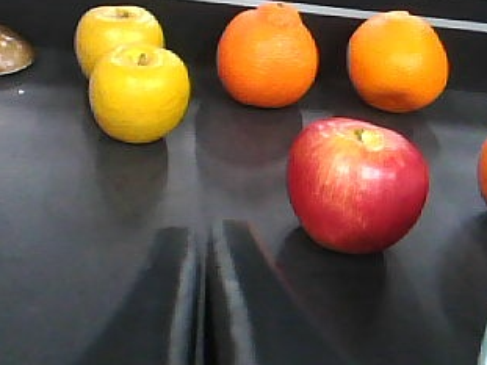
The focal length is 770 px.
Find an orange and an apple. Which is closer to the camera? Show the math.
Orange: at (265, 54), depth ≈ 68.7 cm
Apple: at (356, 174), depth ≈ 50.7 cm
Compare the depths: 50.7 < 68.7
Answer: apple
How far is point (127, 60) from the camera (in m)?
0.621
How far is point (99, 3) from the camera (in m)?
0.754
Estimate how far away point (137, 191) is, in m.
0.572
